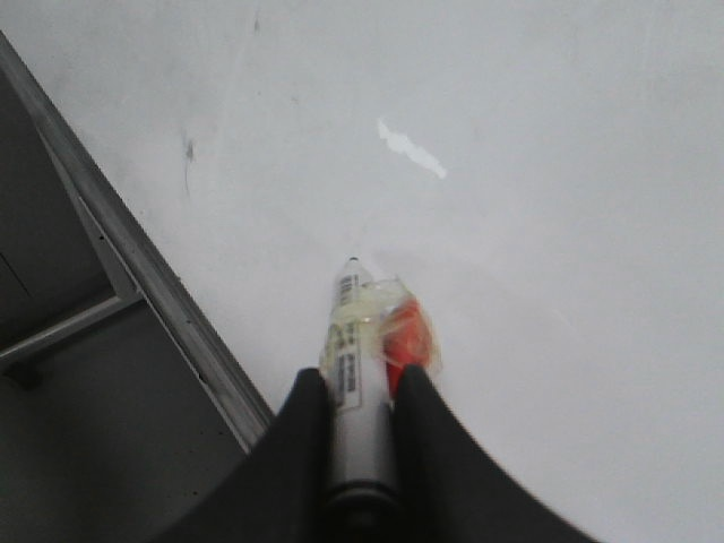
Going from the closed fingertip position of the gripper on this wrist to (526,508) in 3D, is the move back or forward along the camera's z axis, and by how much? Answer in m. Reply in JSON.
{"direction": "back", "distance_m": 0.050}

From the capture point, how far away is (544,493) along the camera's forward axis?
187mm

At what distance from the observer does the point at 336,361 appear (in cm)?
11.2

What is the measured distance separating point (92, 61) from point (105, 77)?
0.021 m

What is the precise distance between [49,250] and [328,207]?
3.227 feet

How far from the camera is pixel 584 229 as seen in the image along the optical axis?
18.6 cm

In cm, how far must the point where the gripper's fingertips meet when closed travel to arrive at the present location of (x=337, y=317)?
2.6

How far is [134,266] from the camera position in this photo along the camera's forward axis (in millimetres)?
314

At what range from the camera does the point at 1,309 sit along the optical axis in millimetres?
1090

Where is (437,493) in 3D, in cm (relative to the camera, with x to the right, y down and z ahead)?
(0.9, 3.0, 7.1)

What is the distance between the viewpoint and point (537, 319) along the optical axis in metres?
0.193

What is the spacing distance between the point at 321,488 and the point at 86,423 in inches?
48.59

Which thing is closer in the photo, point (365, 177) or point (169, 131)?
point (365, 177)

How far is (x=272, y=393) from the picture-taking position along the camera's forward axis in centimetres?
25.6

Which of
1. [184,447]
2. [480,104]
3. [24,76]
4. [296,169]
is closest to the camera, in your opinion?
[480,104]

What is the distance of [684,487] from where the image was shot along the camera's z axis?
16.6cm

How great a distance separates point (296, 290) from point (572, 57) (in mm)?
145

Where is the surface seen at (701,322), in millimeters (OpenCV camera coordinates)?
(100, 19, 166)

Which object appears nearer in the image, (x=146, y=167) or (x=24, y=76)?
(x=146, y=167)

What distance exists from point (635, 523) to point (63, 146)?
1.234 feet

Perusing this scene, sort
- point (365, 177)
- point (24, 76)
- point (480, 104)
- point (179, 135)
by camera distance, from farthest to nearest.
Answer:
point (24, 76) > point (179, 135) > point (365, 177) > point (480, 104)

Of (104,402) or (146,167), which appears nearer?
(146,167)

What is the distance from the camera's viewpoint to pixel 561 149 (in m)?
0.192

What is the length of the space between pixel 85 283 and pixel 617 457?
119.5 centimetres

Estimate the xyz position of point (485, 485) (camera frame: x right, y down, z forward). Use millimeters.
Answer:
(15, 29, 72)

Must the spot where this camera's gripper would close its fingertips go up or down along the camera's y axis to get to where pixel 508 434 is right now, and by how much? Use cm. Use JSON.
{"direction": "down", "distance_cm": 3.0}

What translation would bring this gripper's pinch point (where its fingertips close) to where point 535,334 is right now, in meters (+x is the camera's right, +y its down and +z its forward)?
(0.058, -0.006, 0.075)
